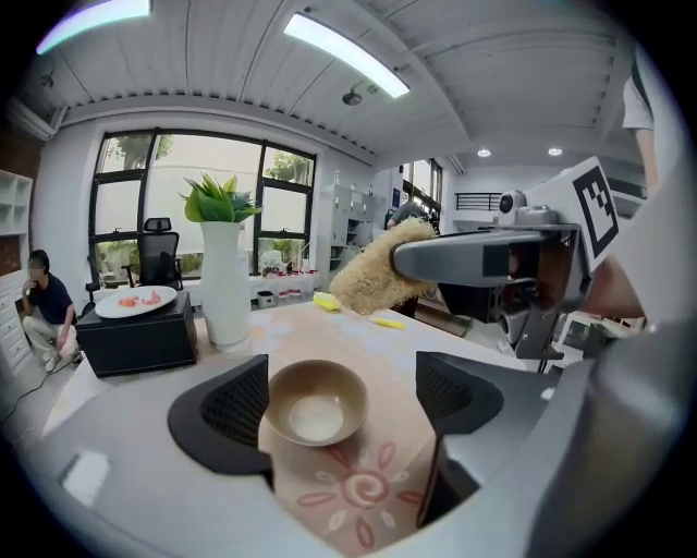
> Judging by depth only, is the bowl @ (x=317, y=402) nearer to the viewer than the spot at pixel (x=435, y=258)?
No
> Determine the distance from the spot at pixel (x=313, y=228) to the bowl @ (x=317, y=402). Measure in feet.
Around 9.4 ft.
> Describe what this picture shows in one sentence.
A wide-angle view from a robot gripper shows a bowl on a table between its jaws, with another gripper holding a rough tan sponge-like object, a vase of green leaves and a plate on a black box nearby, and a person seated in the bright room behind.
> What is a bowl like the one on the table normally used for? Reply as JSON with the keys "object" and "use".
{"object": "bowl", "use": "holding food or liquid"}
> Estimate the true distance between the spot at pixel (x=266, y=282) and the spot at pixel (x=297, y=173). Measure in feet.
The distance is about 6.4 ft.
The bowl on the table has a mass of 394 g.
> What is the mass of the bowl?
The bowl has a mass of 394 g.
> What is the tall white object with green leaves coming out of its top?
A vase
